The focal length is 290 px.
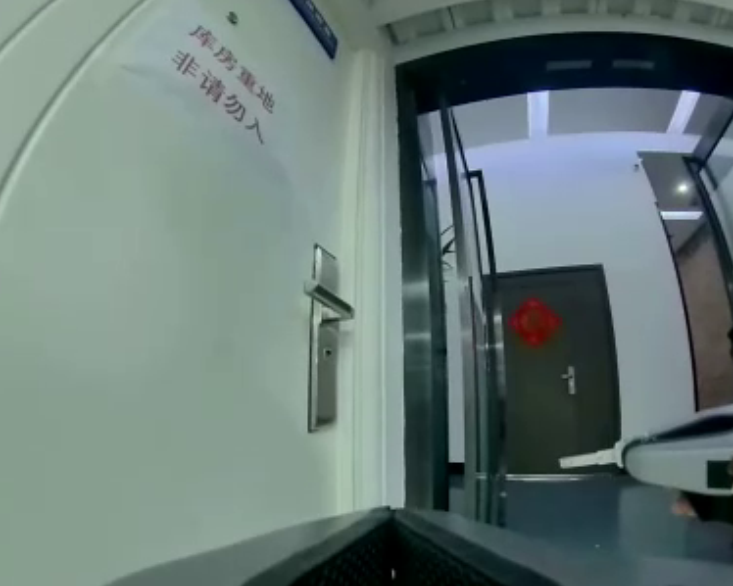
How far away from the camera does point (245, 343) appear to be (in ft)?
1.246

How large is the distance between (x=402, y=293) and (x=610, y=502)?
113.19 inches

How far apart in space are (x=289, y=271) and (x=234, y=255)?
0.369 ft

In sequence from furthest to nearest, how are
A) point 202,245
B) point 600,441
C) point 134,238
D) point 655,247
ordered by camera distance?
1. point 655,247
2. point 600,441
3. point 202,245
4. point 134,238

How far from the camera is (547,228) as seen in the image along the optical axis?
3336 millimetres

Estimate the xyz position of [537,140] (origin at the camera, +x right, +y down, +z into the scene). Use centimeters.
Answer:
(237.2, -229.7, 378.1)

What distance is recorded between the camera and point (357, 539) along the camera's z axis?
7.0cm

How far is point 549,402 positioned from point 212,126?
350.8 cm

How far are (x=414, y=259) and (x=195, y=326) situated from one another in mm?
712

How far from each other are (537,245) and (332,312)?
11.669 feet

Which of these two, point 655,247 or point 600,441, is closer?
point 600,441

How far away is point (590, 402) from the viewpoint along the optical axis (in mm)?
2546

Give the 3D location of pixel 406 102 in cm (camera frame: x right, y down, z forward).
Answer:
(15.9, -82.8, 121.4)

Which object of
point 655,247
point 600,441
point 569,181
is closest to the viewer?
point 600,441

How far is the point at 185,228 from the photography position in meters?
0.324

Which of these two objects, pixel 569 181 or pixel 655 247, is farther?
pixel 569 181

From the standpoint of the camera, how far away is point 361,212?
697 millimetres

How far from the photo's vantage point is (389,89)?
1.123 metres

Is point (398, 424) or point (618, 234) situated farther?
point (618, 234)

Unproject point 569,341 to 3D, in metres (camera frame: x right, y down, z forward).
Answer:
(2.263, 0.466, 2.848)

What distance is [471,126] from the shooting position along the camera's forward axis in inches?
153.25

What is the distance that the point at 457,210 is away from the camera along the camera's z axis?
0.972 metres

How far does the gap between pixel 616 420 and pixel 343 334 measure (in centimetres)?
350.0
